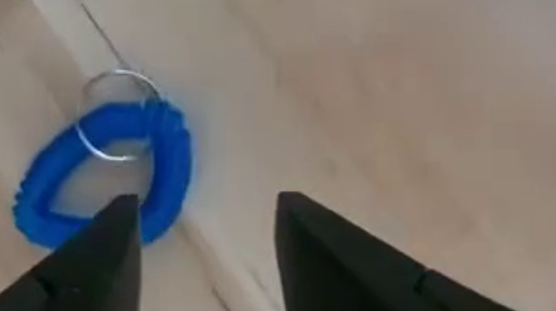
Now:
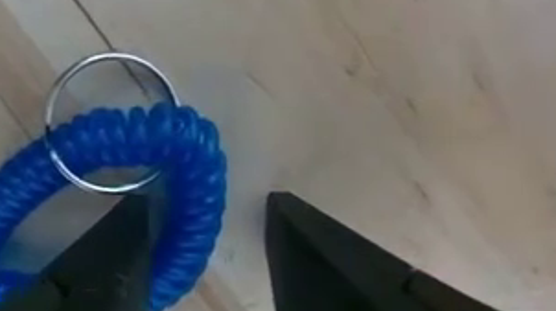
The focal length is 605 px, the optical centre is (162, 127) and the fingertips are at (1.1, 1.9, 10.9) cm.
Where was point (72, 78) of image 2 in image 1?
[96, 84]
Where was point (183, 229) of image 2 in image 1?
[165, 184]
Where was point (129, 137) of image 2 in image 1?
[128, 120]
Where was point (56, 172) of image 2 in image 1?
[83, 147]
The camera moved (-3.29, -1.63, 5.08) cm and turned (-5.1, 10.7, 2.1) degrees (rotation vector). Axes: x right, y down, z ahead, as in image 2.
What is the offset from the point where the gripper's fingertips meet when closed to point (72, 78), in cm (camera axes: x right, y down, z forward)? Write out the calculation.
Match in image 1: (96, 84)
Lens distortion: small
With the camera's turn undone = (96, 84) rotated by (5.1, -10.7, -2.1) degrees = (-26, 31)
Disparity in x = -26 - 72 = -98 px
Pixels from centre = -26 - 162 = -188 px
Depth = (focal length * move right - pixels from centre * move ahead) / disparity = (605 * (-3.29) - (-188) * 5.08) / (-98) = (-1990.45 - (-955.04)) / (-98) = -1035.41 / (-98) = 10.6 cm
Right of the camera = (x - centre x) * depth / focal length = (72 - 162) * 10.6 / 605 = -1.6 cm
Down from the camera = (y - centre y) * depth / focal length = (78 - 127) * 10.6 / 605 = -0.9 cm
Offset = (right, down, depth) - fingertips = (-1.6, -0.9, 10.6) - (1.1, 1.9, 10.9) = (-2.7, -2.8, -0.3) cm
Between the fingers? no
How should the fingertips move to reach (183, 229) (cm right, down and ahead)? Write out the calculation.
Match in image 1: (165, 184)
Lens distortion: small
With the camera's turn undone = (165, 184) rotated by (5.1, -10.7, -2.1) degrees = (52, 132)
Disparity in x = 52 - 183 = -131 px
Pixels from centre = 52 - 162 = -110 px
Depth = (focal length * move right - pixels from centre * move ahead) / disparity = (605 * (-3.29) - (-110) * 5.08) / (-131) = (-1990.45 - (-558.8)) / (-131) = -1431.65 / (-131) = 10.9 cm
Right of the camera = (x - centre x) * depth / focal length = (183 - 162) * 10.9 / 605 = 0.4 cm
Down from the camera = (y - centre y) * depth / focal length = (229 - 127) * 10.9 / 605 = 1.8 cm
Offset = (right, down, depth) - fingertips = (0.4, 1.8, 10.9) - (1.1, 1.9, 10.9) = (-0.7, -0.1, 0.0) cm
Between the fingers? yes
